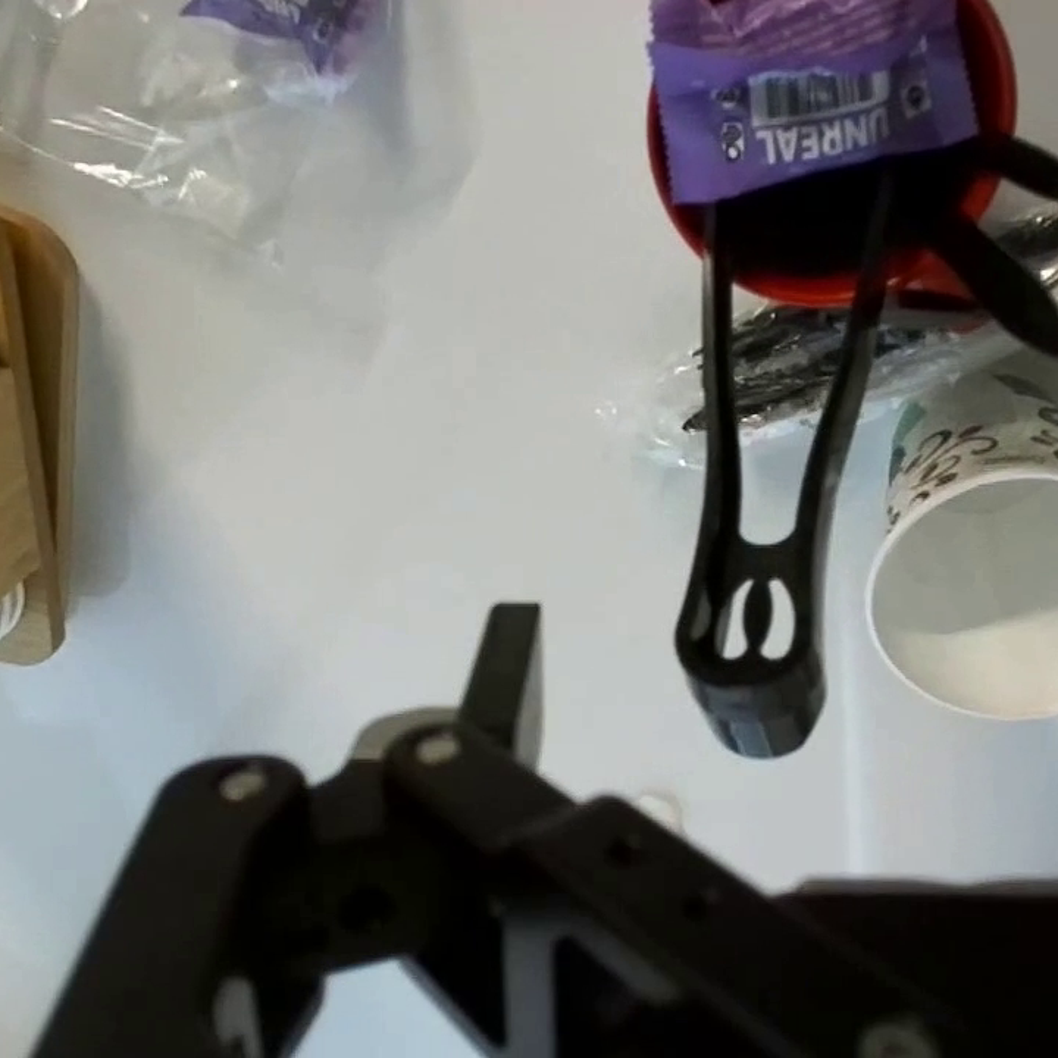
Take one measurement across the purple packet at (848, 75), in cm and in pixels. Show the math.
Real size ≈ 7.0 cm
Endpoints: (659, 104), (964, 58)
Size in pixels = √((964 − 659)² + (104 − 58)²) = 308 px
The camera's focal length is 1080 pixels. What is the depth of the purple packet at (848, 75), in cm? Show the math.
Depth = focal length × real size / size in pixels = 1080 × 7.0 / 308 = 24.5 cm
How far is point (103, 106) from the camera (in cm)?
38.8
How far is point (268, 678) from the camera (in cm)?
53.6
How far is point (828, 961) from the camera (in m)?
0.076
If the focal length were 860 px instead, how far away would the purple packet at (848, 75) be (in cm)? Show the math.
Depth = focal length × real size / size in pixels = 860 × 7.0 / 308 = 19.5 cm
